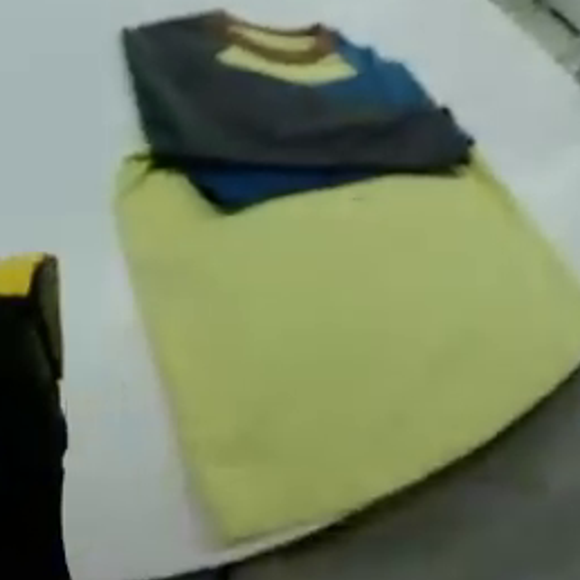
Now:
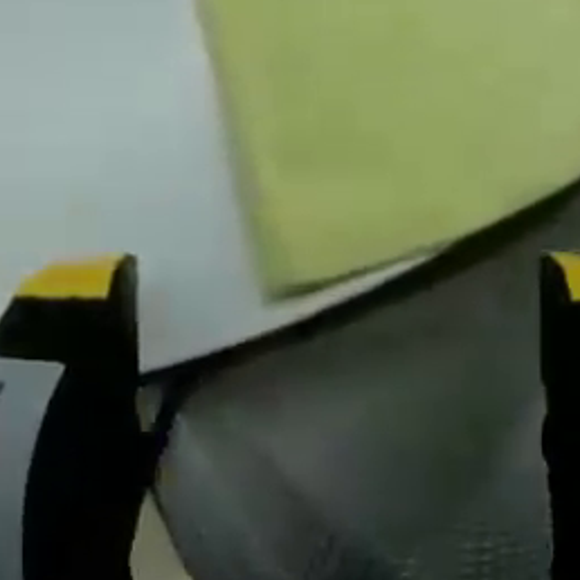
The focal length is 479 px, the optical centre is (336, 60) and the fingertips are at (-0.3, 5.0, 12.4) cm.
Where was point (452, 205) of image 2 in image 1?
[373, 475]
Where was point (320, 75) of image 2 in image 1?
[253, 397]
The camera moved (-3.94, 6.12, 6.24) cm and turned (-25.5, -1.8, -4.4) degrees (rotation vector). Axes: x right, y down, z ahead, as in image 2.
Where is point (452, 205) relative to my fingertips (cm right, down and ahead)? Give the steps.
In image 1: (373, 475)
Lens distortion: too large to triangulate
Estimated depth ≈ 19.0 cm
Right of the camera ≈ 4.9 cm
Down from the camera ≈ 6.1 cm
Offset = (right, down, depth) - fingertips = (4.9, 6.1, 19.0) - (-0.3, 5.0, 12.4) = (5.2, 1.1, 6.6) cm
Would the fingertips close on that exact spot? no
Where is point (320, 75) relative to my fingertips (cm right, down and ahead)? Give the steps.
In image 1: (253, 397)
Lens distortion: too large to triangulate
Estimated depth ≈ 19.1 cm
Right of the camera = (x - centre x) * depth / focal length = (320 - 336) * 19.1 / 479 = -0.6 cm
Down from the camera = (y - centre y) * depth / focal length = (75 - 60) * 19.1 / 479 = 0.6 cm
Offset = (right, down, depth) - fingertips = (-0.6, 0.6, 19.1) - (-0.3, 5.0, 12.4) = (-0.3, -4.4, 6.7) cm
Would the fingertips close on that exact spot? no
